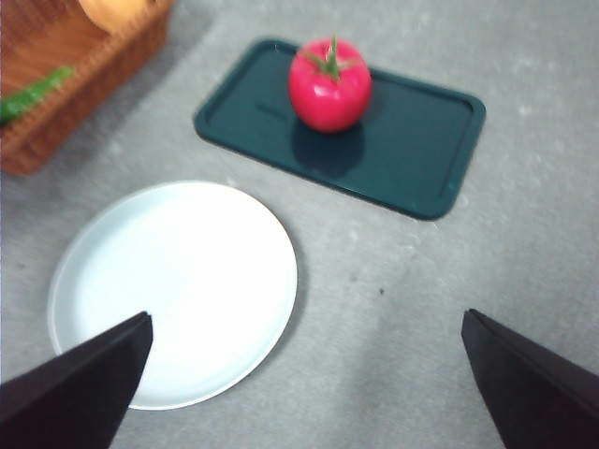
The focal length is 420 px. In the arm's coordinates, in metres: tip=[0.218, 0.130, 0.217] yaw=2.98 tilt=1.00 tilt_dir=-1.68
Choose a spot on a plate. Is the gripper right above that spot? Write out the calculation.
Plate: pixel (179, 291)
Going straight down, the gripper lands at: (330, 440)
Offset right in the image ≈ -0.117 m
Offset up in the image ≈ 0.104 m
Image right, in the arm's axes = (cos(yaw), sin(yaw)) = (cos(2.98), sin(2.98)) = (-0.987, 0.161)
Image up, in the arm's axes = (-sin(yaw), cos(yaw)) = (-0.161, -0.987)
Move = offset right · image right + offset up · image up = -0.117 · (-0.987, 0.161) + 0.104 · (-0.161, -0.987) = (0.099, -0.121) m
Goal = tip + move = (0.218, 0.130) + (0.099, -0.121) = (0.317, 0.009) m
Length of the move = √(0.099² + (-0.121)²) = 0.156 m
Lined up (within 0.02 m)? 0.156 ≥ 0.02, so no
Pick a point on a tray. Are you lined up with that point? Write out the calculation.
Tray: pixel (421, 140)
Going straight down, the gripper lands at: (330, 440)
Offset right in the image ≈ 0.097 m
Offset up in the image ≈ 0.260 m
Image right, in the arm's axes = (cos(yaw), sin(yaw)) = (cos(2.98), sin(2.98)) = (-0.987, 0.161)
Image up, in the arm's axes = (-sin(yaw), cos(yaw)) = (-0.161, -0.987)
Move = offset right · image right + offset up · image up = 0.097 · (-0.987, 0.161) + 0.260 · (-0.161, -0.987) = (-0.138, -0.241) m
Goal = tip + move = (0.218, 0.130) + (-0.138, -0.241) = (0.080, -0.111) m
Length of the move = √((-0.138)² + (-0.241)²) = 0.278 m
Lined up (within 0.02 m)? 0.278 ≥ 0.02, so no
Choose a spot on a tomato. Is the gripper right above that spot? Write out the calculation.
Tomato: pixel (329, 84)
Going straight down, the gripper lands at: (330, 440)
Offset right in the image ≈ 0.009 m
Offset up in the image ≈ 0.265 m
Image right, in the arm's axes = (cos(yaw), sin(yaw)) = (cos(2.98), sin(2.98)) = (-0.987, 0.161)
Image up, in the arm's axes = (-sin(yaw), cos(yaw)) = (-0.161, -0.987)
Move = offset right · image right + offset up · image up = 0.009 · (-0.987, 0.161) + 0.265 · (-0.161, -0.987) = (-0.052, -0.260) m
Goal = tip + move = (0.218, 0.130) + (-0.052, -0.260) = (0.166, -0.130) m
Length of the move = √((-0.052)² + (-0.260)²) = 0.265 m
Lined up (within 0.02 m)? 0.265 ≥ 0.02, so no
